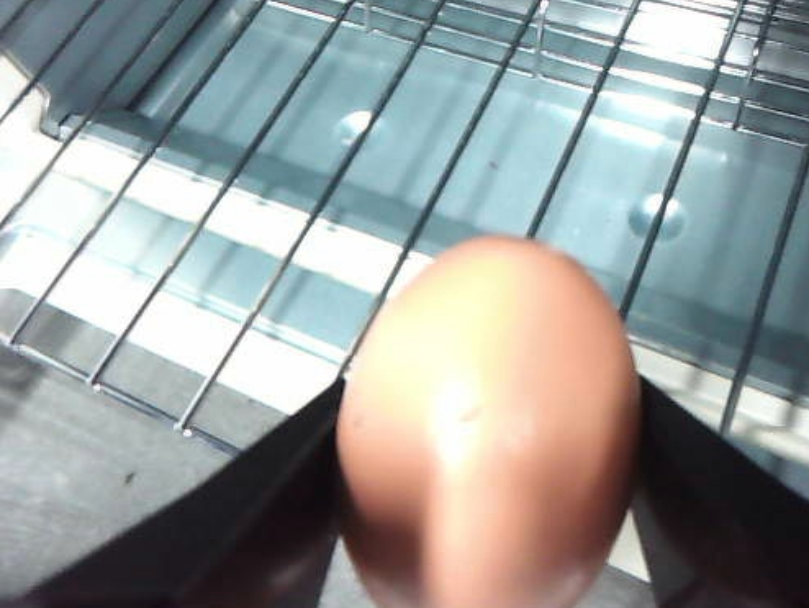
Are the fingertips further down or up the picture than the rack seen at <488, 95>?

down

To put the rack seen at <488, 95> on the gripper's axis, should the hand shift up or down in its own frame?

up

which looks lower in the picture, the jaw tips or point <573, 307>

the jaw tips

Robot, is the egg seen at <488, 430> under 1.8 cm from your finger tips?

no

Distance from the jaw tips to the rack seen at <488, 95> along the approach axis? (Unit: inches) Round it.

about 5 in

